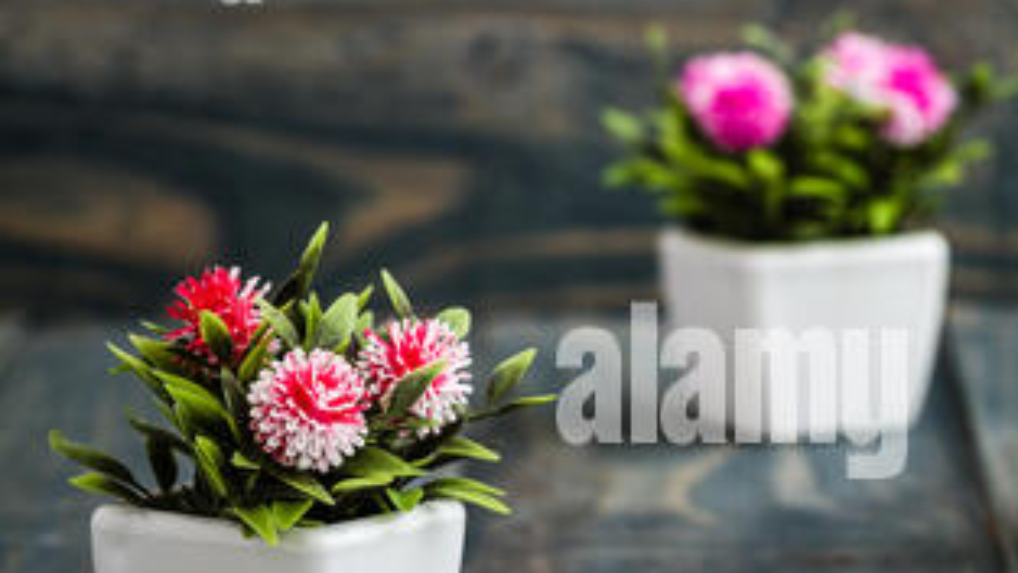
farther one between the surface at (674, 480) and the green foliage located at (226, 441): the surface at (674, 480)
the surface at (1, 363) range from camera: 37.6 in
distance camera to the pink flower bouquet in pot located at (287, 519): 23.5 in
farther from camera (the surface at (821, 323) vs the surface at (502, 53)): the surface at (502, 53)
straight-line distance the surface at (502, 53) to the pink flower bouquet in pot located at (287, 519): 18.0 in
